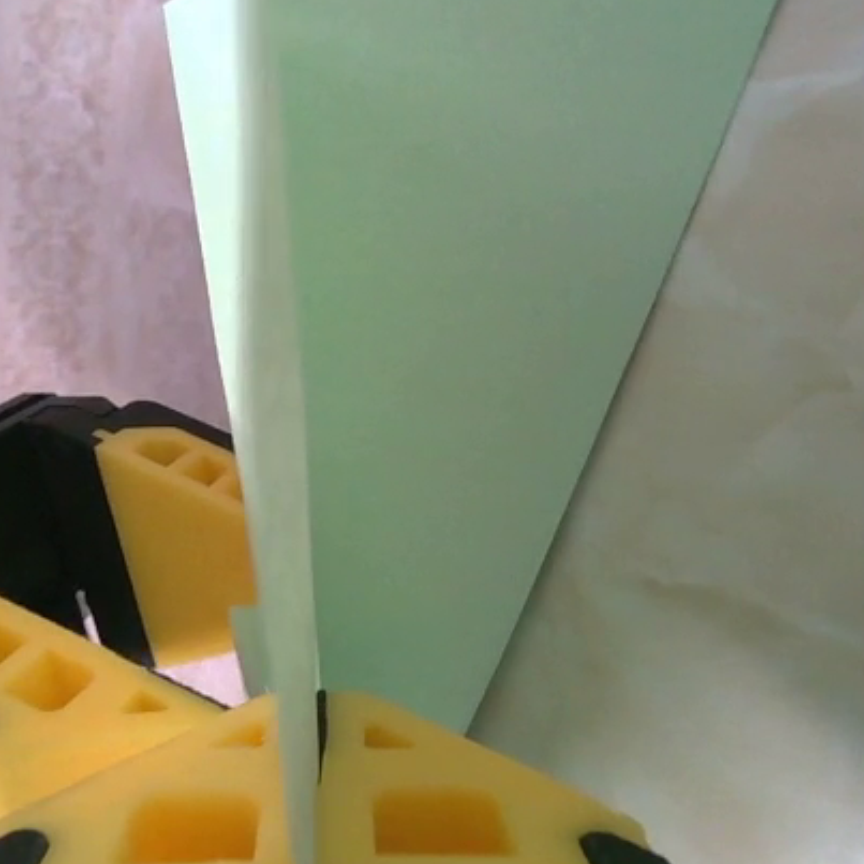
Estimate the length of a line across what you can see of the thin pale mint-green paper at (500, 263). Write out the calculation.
True size ≈ 5.5 cm
Endpoints: (287, 176), (642, 322)
Apparent size = sqrt((642 - 287)^2 + (322 - 176)^2) = 384 px
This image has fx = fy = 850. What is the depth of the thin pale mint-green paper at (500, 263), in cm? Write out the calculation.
Depth = focal length * true size / apparent size = 850 * 5.5 / 384 = 12.2 cm
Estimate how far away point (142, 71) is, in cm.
30.6
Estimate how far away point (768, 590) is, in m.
0.10
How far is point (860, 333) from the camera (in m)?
0.09
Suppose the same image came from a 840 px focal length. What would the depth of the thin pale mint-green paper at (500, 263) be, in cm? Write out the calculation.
Depth = focal length * true size / apparent size = 840 * 5.5 / 384 = 12.0 cm
